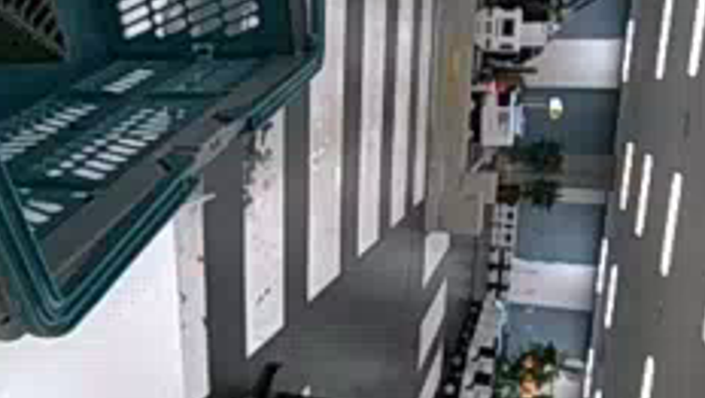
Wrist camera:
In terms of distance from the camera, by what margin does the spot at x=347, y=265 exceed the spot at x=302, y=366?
Roughly 2.2 feet
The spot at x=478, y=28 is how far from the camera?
Roughly 28.3 feet
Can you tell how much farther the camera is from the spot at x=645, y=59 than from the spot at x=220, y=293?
Roughly 29.0 feet
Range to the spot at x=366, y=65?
Roughly 13.2 feet
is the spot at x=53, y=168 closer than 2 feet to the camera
Yep
